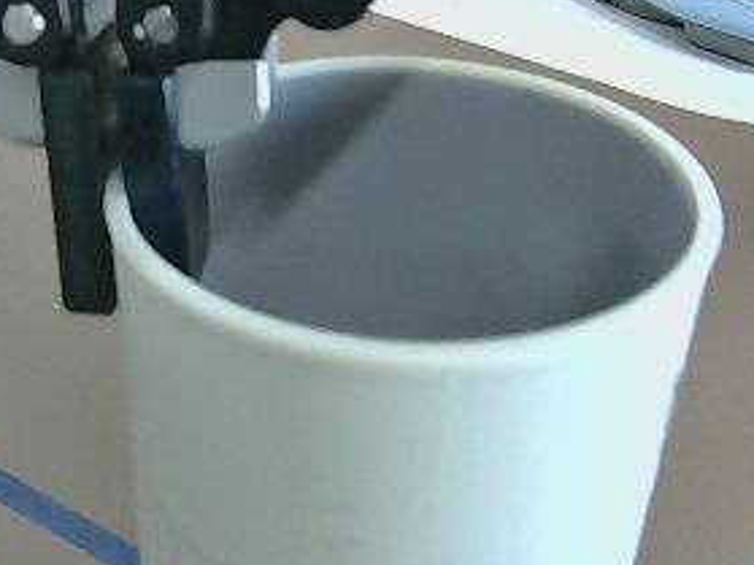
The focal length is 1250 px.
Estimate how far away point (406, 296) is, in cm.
21.7
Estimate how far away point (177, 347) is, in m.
0.16
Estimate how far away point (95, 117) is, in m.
0.16
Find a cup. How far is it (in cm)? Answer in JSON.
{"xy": [404, 398], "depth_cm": 15.0}
